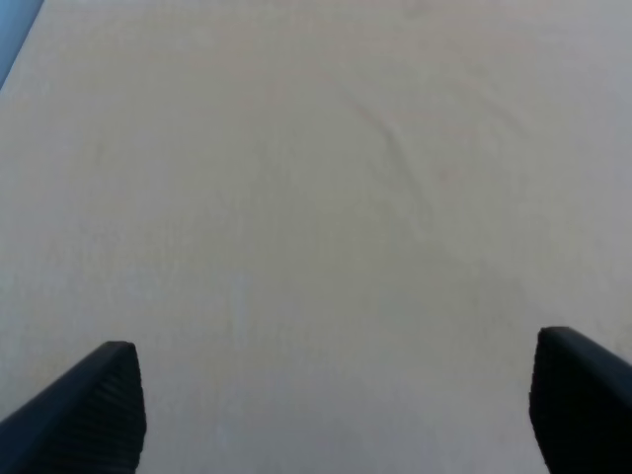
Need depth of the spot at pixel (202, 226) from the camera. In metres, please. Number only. 0.425
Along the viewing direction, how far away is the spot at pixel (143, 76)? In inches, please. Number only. 19.7
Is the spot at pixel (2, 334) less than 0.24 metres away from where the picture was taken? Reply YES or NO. NO.
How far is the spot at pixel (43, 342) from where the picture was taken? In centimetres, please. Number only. 37.4
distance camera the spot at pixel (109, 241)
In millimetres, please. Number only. 415
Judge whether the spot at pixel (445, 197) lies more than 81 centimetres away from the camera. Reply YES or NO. NO.
